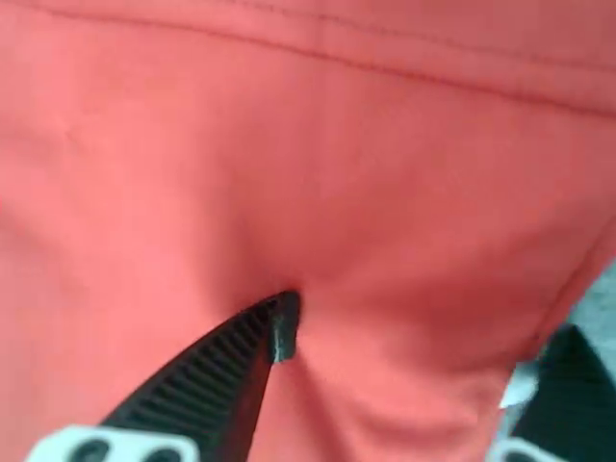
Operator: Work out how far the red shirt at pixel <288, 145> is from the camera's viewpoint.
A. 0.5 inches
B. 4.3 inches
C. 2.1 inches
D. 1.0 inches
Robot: B
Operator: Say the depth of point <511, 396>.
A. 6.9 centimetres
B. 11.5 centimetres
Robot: B
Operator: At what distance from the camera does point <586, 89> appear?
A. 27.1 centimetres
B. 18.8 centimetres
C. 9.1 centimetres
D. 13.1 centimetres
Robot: C
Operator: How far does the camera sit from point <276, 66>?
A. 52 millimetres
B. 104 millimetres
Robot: B
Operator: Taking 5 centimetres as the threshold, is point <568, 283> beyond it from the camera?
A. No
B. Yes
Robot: B
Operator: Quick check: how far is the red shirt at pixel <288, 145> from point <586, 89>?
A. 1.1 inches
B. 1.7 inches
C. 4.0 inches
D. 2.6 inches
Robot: D
